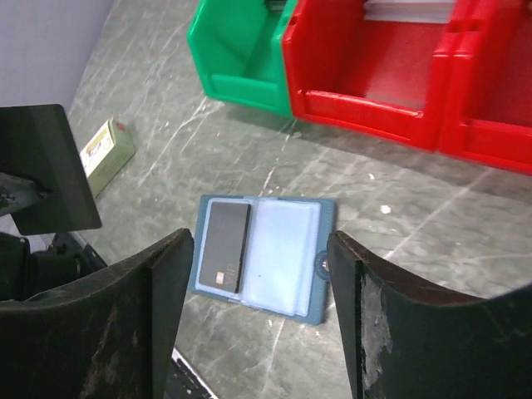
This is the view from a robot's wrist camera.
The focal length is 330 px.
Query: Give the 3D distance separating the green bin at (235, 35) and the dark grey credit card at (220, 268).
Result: 24.2 centimetres
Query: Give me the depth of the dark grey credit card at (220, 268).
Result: 32.3 centimetres
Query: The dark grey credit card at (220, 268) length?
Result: 8.4 centimetres
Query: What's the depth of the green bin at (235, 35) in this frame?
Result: 34.3 centimetres
